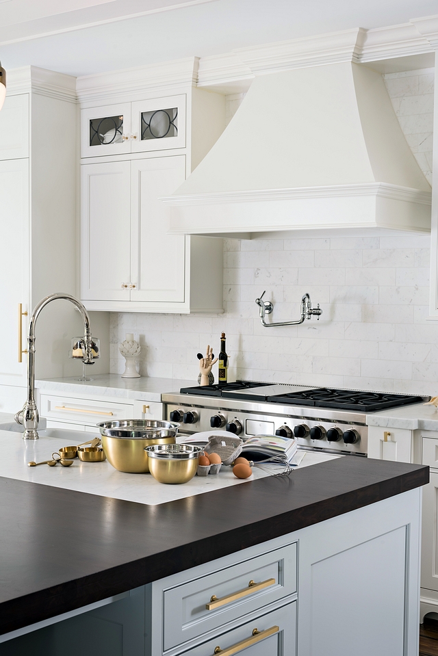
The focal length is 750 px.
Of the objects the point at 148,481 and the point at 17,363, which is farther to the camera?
the point at 17,363

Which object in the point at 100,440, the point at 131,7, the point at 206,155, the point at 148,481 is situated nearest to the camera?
the point at 148,481

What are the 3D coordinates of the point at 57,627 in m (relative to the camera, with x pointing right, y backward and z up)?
(-0.39, -1.79, -0.72)

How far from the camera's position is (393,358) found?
4211mm

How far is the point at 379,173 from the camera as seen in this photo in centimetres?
364

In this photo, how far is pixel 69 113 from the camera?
512 cm

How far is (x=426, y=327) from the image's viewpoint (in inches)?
161

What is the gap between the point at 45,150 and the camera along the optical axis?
496 centimetres

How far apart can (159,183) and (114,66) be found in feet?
2.65

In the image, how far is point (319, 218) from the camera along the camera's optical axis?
147 inches

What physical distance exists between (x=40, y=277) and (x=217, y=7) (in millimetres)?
2145

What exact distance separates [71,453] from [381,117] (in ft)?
8.62

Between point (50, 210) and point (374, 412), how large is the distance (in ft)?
8.70

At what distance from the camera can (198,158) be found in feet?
15.3

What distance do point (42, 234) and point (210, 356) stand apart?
55.7 inches

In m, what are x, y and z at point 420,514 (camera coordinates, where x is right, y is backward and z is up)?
(0.66, -2.43, -0.61)

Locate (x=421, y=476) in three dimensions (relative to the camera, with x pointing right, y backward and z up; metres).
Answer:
(0.64, -2.34, -0.47)

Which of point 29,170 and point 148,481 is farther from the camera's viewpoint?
point 29,170

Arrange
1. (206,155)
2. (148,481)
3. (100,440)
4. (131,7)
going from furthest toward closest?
(206,155) > (131,7) > (100,440) > (148,481)

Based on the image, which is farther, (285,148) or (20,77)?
(20,77)

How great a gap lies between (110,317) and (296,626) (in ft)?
12.6

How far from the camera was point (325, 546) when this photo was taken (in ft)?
6.56

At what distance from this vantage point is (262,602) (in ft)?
5.92
